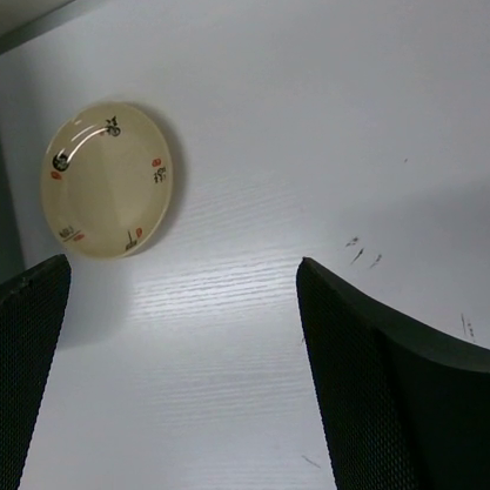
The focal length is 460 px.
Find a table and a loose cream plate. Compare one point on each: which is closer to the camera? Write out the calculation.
Table: pixel (377, 106), depth ≈ 35.8 cm
Loose cream plate: pixel (108, 179), depth ≈ 45.1 cm
Depths: 35.8 < 45.1
Answer: table
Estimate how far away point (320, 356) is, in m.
0.120
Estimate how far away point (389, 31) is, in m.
0.358
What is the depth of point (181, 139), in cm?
42.5
